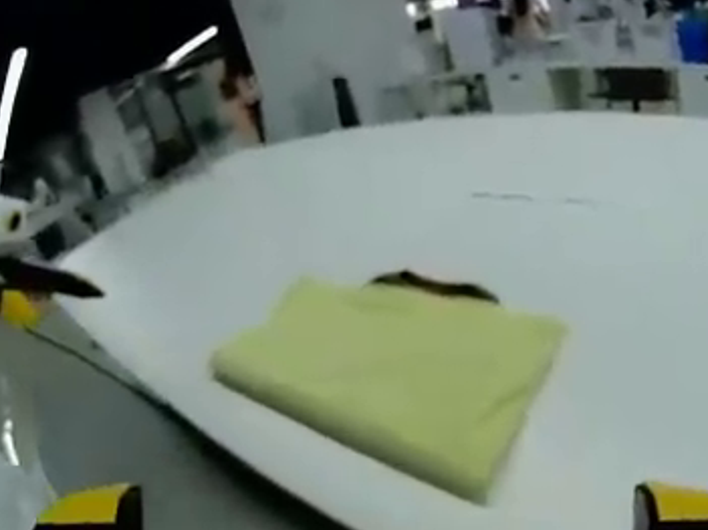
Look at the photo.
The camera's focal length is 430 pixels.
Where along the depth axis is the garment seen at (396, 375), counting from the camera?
0.40 metres.
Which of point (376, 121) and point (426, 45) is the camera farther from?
Point (376, 121).
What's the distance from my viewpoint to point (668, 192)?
0.55 metres.
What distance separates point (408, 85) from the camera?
2.86 metres.
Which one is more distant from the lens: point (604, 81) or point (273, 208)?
Point (604, 81).
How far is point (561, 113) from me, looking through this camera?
1.09 metres.
